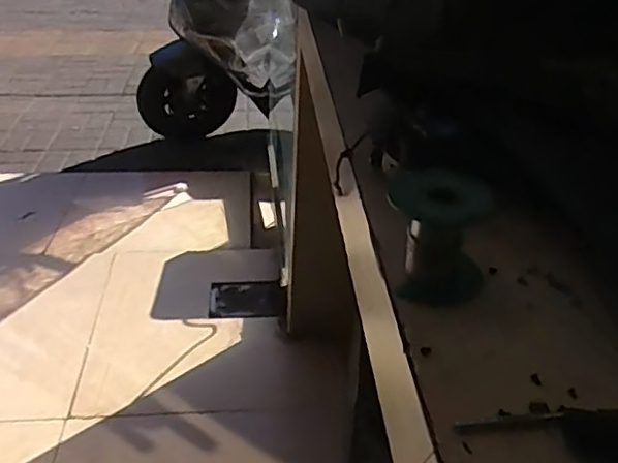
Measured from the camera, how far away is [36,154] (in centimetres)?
210.1

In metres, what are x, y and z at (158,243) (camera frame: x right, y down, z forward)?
(-0.403, 0.032, 1.711)

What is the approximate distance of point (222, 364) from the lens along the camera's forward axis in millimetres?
1378

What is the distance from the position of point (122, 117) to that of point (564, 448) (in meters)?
2.206

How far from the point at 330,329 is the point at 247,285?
0.329 meters

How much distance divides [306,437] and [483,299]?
84.9 centimetres

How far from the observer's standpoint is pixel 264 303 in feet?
5.055

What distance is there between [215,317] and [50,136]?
3.476 ft

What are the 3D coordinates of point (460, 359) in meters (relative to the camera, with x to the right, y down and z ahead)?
(0.089, 0.075, 0.374)

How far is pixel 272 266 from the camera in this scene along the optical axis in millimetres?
1615

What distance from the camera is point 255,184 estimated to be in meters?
1.964

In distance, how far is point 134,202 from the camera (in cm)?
191.7

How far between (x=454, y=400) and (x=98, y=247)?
1484 mm

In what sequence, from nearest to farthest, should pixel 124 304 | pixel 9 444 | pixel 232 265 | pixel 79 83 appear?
pixel 9 444 → pixel 124 304 → pixel 232 265 → pixel 79 83

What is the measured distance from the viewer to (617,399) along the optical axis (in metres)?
0.352

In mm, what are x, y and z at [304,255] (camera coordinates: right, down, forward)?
(-10, 52, 1377)

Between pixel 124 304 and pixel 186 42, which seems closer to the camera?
pixel 124 304

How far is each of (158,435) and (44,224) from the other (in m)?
0.850

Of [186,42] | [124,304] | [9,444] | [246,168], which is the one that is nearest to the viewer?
[9,444]

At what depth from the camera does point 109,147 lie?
2.206m

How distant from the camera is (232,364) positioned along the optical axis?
137.7 centimetres

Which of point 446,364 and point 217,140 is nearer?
point 446,364

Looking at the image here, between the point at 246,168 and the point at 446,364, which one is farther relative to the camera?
the point at 246,168
